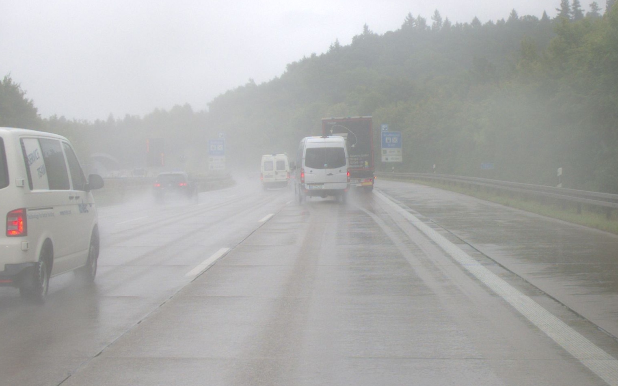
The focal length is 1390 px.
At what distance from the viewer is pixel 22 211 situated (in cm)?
1340

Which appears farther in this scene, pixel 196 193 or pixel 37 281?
pixel 196 193

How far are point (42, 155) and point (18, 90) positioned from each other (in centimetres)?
67

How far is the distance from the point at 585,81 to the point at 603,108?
2.51 m

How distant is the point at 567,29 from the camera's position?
215ft

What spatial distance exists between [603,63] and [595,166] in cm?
426

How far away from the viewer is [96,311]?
518 inches

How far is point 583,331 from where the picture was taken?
12497 mm

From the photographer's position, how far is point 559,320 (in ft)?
43.5

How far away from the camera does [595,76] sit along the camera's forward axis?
52553 millimetres

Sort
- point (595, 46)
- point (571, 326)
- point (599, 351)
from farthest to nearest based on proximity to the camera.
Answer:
point (595, 46)
point (571, 326)
point (599, 351)

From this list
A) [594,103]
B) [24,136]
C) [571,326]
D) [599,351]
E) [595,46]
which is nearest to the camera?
[599,351]

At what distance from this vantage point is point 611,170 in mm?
50742

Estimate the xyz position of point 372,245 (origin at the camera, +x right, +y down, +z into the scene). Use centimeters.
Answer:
(321, 266, 7059)

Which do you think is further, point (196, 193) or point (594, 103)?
point (196, 193)

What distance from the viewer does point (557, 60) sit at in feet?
222

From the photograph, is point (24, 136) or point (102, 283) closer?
point (102, 283)

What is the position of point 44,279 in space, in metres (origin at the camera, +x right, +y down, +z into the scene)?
(-2.69, 0.88, 14.21)

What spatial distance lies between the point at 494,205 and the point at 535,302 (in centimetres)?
4874

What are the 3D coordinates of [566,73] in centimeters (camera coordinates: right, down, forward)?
(1229, -566, 6613)

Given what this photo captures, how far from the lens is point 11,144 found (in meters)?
13.5

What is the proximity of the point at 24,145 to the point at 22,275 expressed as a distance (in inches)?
62.2

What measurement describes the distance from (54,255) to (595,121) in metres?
47.0
